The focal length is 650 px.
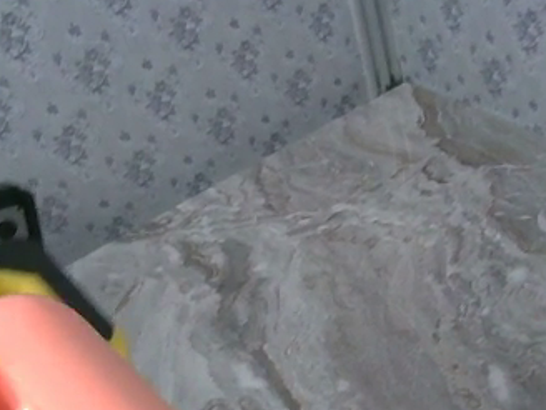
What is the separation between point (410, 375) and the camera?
1.534 ft

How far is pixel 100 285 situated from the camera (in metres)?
0.68

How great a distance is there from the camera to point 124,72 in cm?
74.3

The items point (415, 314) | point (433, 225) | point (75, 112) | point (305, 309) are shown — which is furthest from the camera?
point (75, 112)

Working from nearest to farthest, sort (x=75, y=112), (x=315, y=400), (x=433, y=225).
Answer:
(x=315, y=400) → (x=433, y=225) → (x=75, y=112)

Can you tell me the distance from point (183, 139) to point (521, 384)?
508 mm

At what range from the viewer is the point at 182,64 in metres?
0.77

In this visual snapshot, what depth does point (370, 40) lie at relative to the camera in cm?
85.9

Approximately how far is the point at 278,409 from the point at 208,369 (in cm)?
8.2

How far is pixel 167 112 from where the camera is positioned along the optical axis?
2.570 ft

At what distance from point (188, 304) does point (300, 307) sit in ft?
0.38

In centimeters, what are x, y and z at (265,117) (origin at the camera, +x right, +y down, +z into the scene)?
(-0.8, -11.1, 84.7)

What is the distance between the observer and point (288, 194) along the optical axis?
0.71 metres

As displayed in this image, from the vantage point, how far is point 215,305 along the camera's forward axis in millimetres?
599

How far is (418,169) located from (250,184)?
19.5 centimetres

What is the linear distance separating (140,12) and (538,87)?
16.91 inches

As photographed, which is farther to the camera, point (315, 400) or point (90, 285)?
point (90, 285)

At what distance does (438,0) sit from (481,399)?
0.48 metres

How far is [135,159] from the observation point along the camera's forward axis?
0.79 m

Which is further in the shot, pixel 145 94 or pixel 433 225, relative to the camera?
pixel 145 94

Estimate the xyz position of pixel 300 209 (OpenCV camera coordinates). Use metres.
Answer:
(0.030, 0.005, 0.686)

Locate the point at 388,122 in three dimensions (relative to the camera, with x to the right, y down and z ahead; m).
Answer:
(0.138, -0.097, 0.777)

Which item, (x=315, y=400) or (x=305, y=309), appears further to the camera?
(x=305, y=309)
